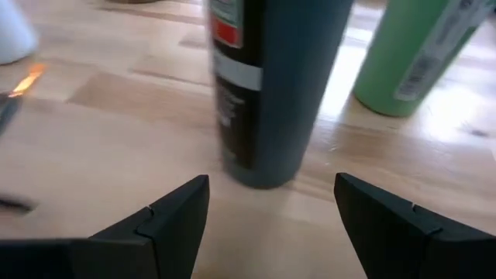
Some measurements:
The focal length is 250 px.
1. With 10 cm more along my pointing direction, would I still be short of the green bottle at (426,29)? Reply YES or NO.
NO
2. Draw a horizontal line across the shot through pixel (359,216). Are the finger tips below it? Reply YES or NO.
NO.
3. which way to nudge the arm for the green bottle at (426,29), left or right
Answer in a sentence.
Horizontally, the green bottle at (426,29) is offset from the gripper to the right.
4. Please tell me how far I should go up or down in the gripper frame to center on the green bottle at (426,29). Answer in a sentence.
Measured in the wrist cam image, the green bottle at (426,29)'s vertical distance from the end effector's aim line is 6.4 cm up.
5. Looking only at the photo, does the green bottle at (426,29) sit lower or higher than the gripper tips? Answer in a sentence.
In the photo, the green bottle at (426,29) appears higher than the gripper tips.
